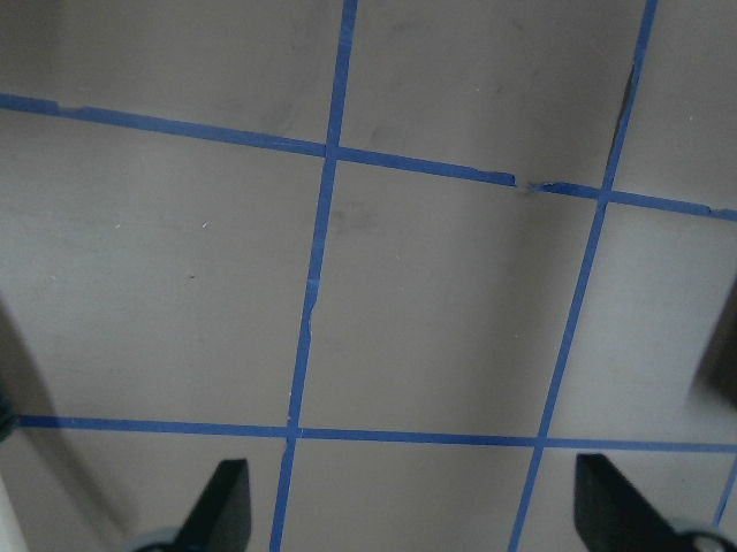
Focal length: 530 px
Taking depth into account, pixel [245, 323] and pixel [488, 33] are 294 mm apart.
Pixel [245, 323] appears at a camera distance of 427 mm.
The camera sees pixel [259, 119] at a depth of 389 mm.
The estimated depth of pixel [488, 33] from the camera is 404 mm.
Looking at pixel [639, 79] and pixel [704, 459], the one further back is pixel [704, 459].
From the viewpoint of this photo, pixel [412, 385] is 469 mm away.
